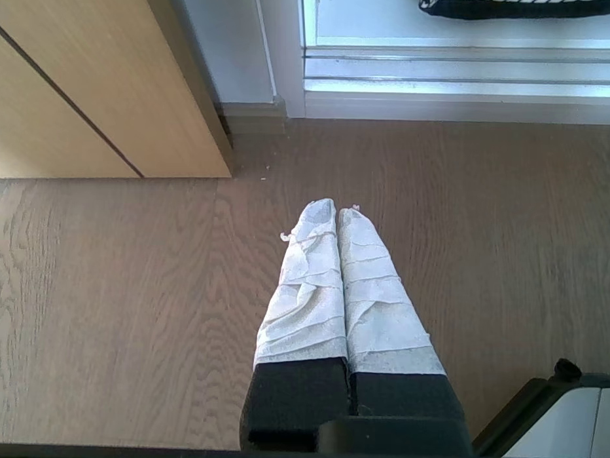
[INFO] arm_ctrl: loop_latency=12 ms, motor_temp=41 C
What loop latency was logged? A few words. 12 ms
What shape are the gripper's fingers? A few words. Long and tapered
Need depth of the point at (35, 79) from the camera. I need it in centimetres. About 45.8 cm.
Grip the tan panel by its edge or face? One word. Edge
What distance separates the spot at pixel (379, 166) from the camera? I need it in centimetres. About 73.9 cm.
Compare the spot at pixel (533, 373) with the spot at pixel (343, 123): which one is closer to the camera? The spot at pixel (533, 373).
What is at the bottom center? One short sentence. It is a gripper with two fingers wrapped in white tape.
